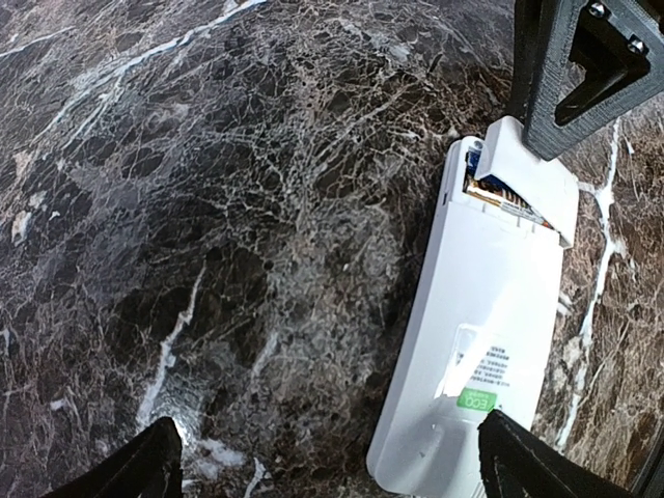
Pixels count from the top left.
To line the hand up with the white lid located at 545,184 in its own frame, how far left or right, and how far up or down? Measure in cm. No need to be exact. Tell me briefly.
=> Move the gripper 9 centimeters right and 6 centimeters up.
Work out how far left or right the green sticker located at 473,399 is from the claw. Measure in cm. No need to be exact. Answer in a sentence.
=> In the left-right direction, the green sticker located at 473,399 is displaced from the claw by 5 centimeters right.
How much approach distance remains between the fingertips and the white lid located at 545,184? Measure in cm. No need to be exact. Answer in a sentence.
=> The forward offset of the white lid located at 545,184 from the gripper's fingertips along the gripper's pointing direction is 6 centimeters.
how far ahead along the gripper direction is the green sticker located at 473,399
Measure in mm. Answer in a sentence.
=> The along-axis distance from the fingertips to the green sticker located at 473,399 works out to 12 millimeters.
